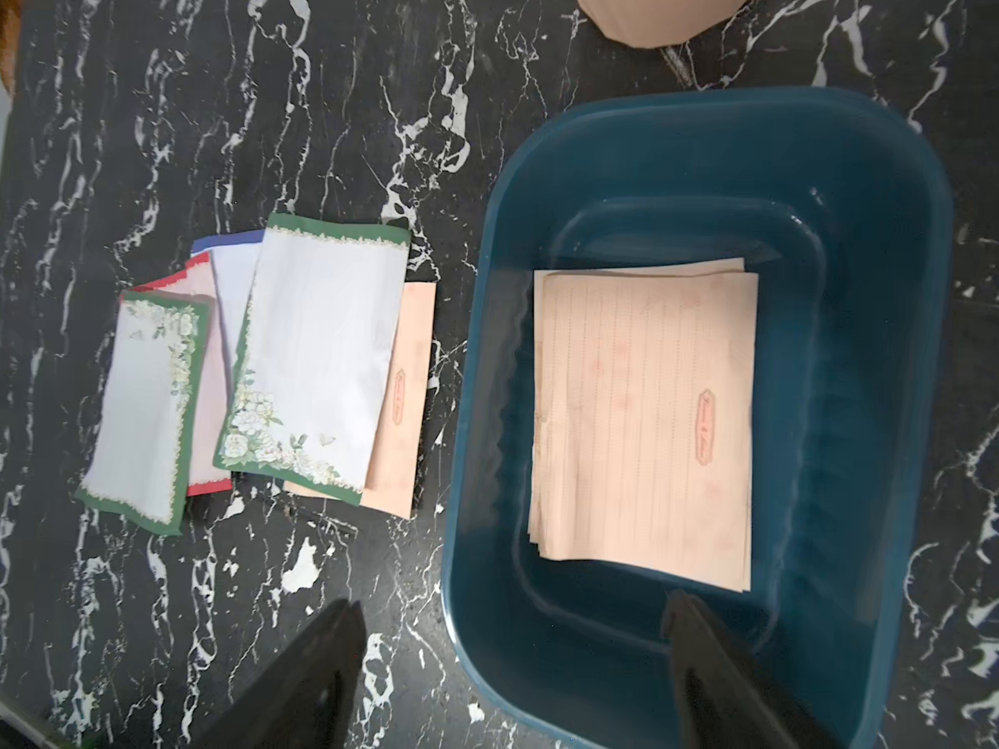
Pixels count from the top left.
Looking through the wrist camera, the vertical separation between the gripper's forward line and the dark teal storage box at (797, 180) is 8 centimetres up.
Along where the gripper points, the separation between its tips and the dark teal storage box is 13 centimetres.
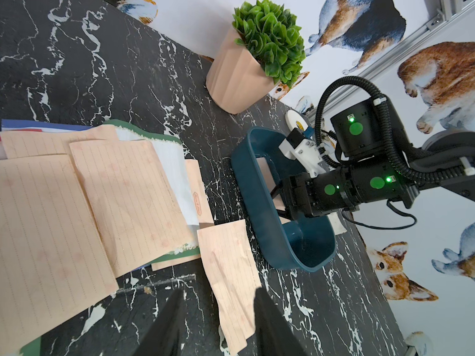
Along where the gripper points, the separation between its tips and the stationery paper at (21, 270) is 5 centimetres.
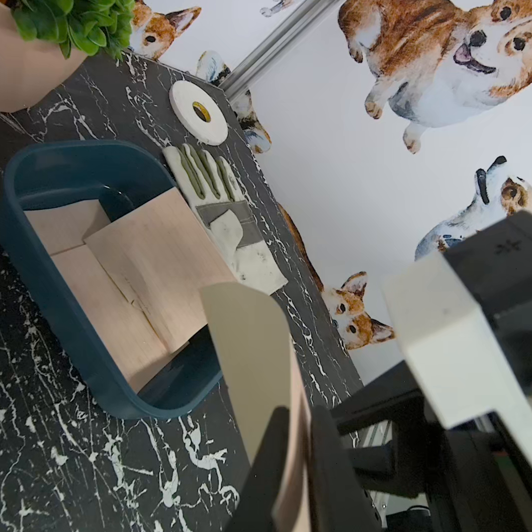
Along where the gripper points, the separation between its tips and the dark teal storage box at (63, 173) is 25 centimetres.
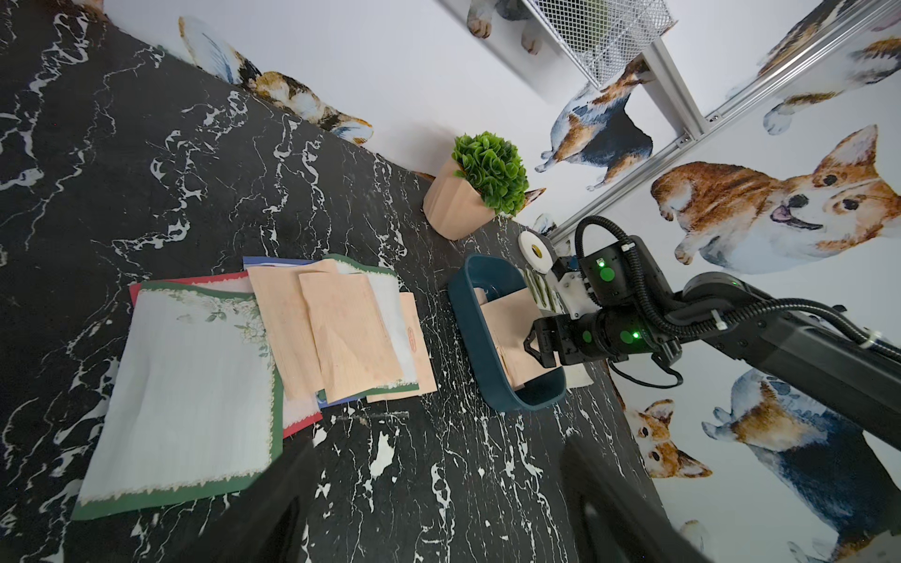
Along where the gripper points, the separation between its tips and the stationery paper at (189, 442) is 10 centimetres.
